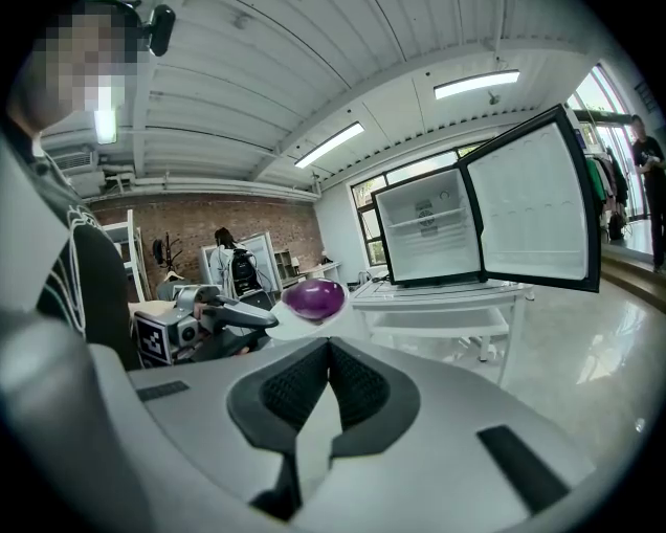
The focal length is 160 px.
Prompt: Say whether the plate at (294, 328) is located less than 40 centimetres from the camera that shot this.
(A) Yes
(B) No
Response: (A)

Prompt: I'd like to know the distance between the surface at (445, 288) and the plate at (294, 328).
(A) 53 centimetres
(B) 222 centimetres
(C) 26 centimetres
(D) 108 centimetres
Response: (A)

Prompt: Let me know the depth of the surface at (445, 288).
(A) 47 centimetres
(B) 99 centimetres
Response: (A)

